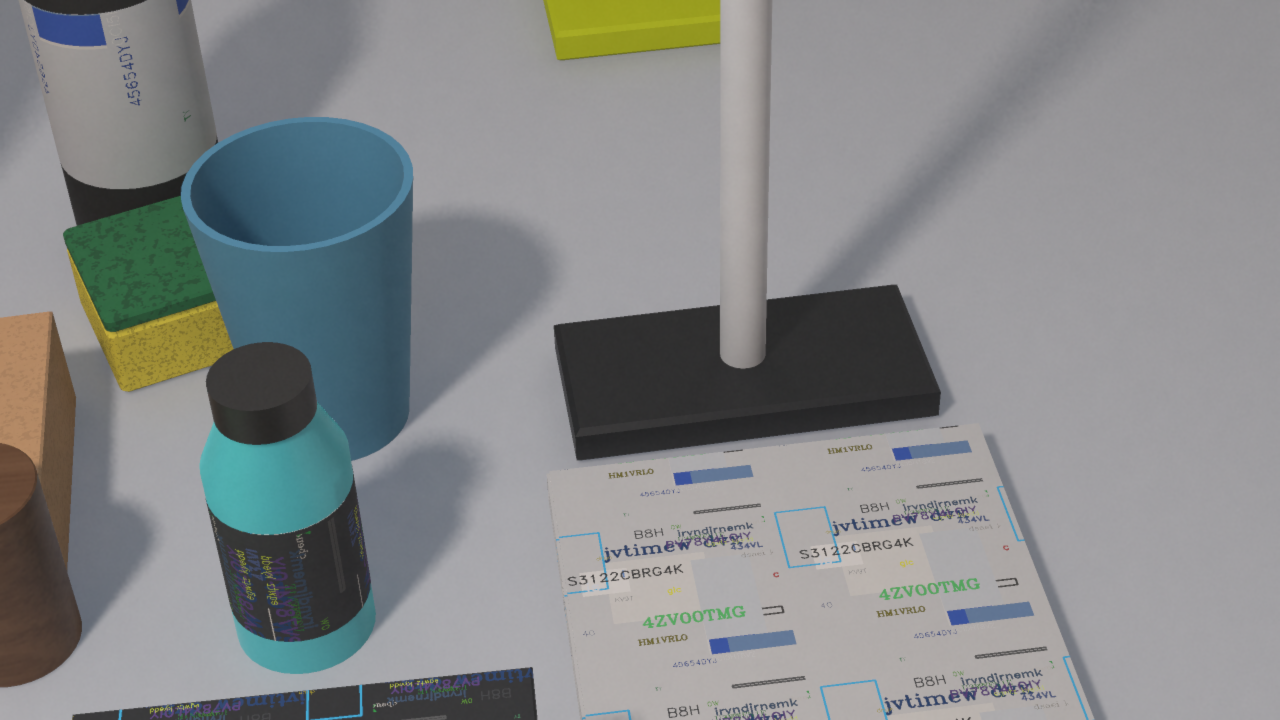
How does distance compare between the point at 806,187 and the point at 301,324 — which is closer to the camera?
the point at 301,324

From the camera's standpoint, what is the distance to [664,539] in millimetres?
652

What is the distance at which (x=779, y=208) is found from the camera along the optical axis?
80.8 cm

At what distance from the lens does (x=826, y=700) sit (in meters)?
0.600

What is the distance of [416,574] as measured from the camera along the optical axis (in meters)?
0.661

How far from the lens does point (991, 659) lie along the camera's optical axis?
0.610m

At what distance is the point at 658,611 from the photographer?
0.629 meters

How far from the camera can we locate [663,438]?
69.7 cm

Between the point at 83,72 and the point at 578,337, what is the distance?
201 millimetres

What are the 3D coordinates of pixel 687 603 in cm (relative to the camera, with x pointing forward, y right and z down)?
(63.1, 1.5, 7.6)

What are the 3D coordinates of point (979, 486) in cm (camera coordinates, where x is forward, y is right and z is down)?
(66.7, 11.1, 4.2)

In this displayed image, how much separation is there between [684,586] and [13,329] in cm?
25.0

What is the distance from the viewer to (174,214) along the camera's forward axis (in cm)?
75.6

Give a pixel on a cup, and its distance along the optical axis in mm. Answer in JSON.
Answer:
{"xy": [318, 282], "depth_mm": 639}

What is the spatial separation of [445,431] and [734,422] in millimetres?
102

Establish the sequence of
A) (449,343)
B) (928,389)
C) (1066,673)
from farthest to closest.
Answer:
1. (449,343)
2. (928,389)
3. (1066,673)

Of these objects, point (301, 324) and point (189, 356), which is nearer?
point (301, 324)

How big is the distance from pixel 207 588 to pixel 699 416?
17.4 cm
